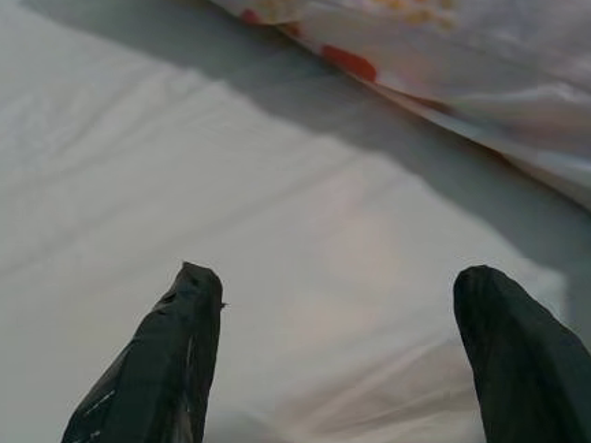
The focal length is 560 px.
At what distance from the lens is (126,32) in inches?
18.74

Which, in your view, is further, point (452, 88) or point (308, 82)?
point (308, 82)

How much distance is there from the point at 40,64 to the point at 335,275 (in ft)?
1.024

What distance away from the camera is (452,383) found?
318 millimetres

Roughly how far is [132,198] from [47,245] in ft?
0.194

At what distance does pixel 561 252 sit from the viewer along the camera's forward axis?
0.320 meters

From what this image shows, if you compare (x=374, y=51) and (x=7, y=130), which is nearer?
(x=374, y=51)

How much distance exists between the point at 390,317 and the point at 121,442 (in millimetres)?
252

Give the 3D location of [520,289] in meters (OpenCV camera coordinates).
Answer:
(0.037, 0.011, 0.094)

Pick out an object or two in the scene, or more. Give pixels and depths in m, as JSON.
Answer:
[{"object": "pillow", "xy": [494, 32], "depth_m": 0.290}]

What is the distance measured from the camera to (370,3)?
1.047 feet

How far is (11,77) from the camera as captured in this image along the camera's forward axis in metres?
0.446

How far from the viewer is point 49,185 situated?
0.371 meters

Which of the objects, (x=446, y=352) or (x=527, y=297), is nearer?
(x=527, y=297)

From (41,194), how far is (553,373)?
14.04 inches

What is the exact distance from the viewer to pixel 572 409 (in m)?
0.069

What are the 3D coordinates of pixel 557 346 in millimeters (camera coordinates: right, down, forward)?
(36, 17, 78)

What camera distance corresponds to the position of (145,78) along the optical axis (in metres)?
0.435
